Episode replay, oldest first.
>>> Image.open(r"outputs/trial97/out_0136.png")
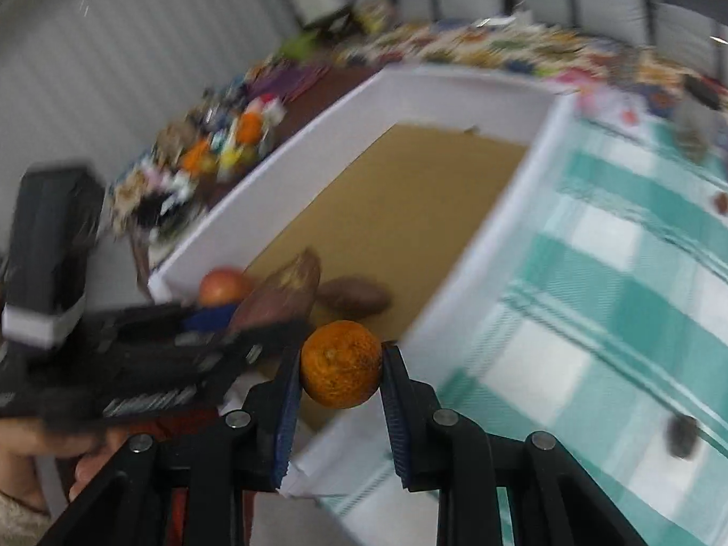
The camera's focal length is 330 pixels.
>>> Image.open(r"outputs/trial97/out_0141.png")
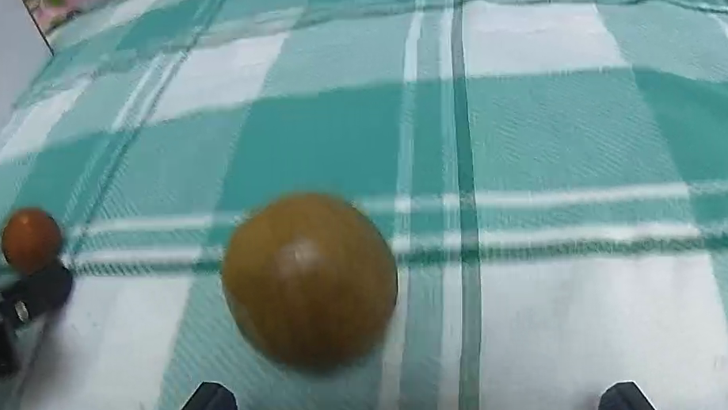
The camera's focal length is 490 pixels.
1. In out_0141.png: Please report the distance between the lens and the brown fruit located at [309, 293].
4.4 inches
